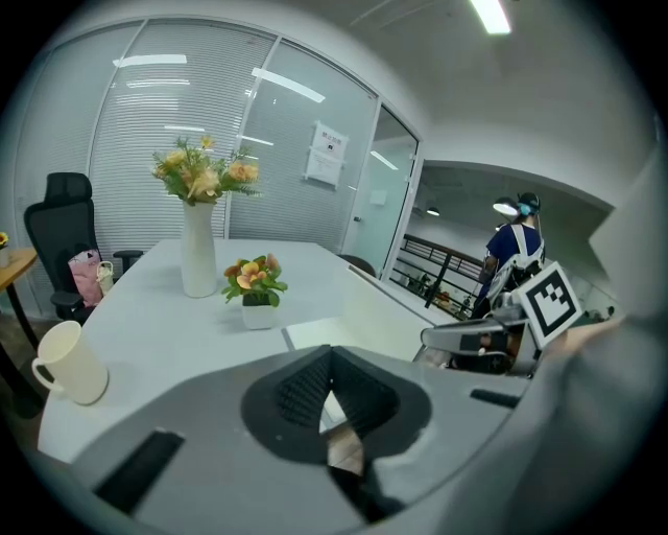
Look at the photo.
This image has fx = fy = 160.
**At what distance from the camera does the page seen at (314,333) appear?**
It's roughly 0.323 meters from the lens.

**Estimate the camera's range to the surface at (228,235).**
Maybe 0.961 meters.

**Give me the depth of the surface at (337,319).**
Looks like 0.385 meters.

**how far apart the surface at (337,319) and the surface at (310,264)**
Roughly 0.398 meters.

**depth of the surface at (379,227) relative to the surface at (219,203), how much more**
1.439 meters behind.

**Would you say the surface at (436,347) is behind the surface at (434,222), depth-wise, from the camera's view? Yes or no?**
No

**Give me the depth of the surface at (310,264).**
Around 0.737 meters.

